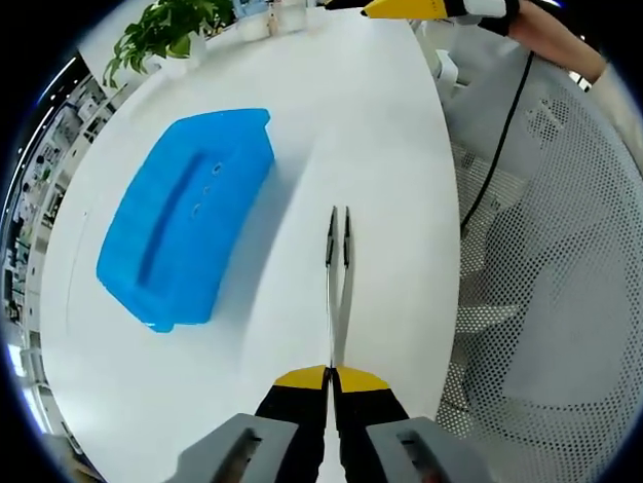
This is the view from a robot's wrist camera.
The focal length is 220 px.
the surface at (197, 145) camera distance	187 millimeters
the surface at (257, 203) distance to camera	170 millimeters
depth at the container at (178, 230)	168 millimeters
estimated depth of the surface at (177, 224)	170 millimeters
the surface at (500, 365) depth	96 millimeters
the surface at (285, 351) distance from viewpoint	128 millimeters
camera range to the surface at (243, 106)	231 millimeters
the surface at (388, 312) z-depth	131 millimeters
